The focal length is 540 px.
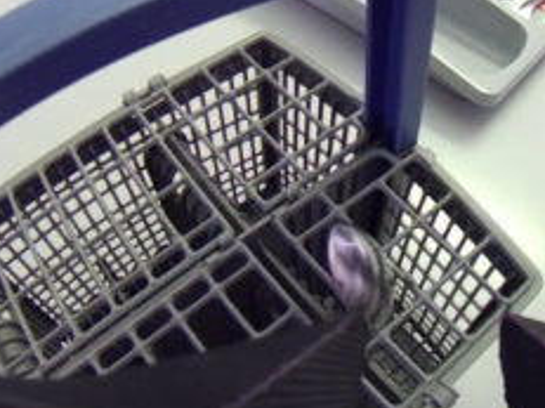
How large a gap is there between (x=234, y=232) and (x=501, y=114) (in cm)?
25.1

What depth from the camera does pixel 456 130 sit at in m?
0.333

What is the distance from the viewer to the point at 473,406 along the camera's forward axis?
0.242 meters

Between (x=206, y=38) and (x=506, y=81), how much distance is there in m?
0.220

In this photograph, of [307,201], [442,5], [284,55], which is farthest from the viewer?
[442,5]

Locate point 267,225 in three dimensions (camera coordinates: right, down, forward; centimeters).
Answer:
(-0.2, 0.7, 16.6)

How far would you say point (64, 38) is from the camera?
8.0 cm

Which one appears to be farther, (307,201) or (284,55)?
(284,55)

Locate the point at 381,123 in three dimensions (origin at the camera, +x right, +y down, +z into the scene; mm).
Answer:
(36, -27, 178)

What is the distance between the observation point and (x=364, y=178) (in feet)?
0.602

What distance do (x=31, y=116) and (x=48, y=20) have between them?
12.46 inches

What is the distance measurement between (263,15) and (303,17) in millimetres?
32

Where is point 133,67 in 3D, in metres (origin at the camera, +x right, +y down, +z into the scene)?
(-0.107, -0.098, 0.381)

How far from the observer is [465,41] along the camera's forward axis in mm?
375

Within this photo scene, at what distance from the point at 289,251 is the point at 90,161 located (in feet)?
0.302

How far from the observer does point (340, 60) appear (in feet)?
1.219

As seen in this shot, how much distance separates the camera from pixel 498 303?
0.552 ft

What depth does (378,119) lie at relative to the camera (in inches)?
6.96

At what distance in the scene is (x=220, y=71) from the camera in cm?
21.0

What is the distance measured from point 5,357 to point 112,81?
258 mm

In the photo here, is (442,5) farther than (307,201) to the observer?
Yes

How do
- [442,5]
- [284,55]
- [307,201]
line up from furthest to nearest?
[442,5]
[284,55]
[307,201]
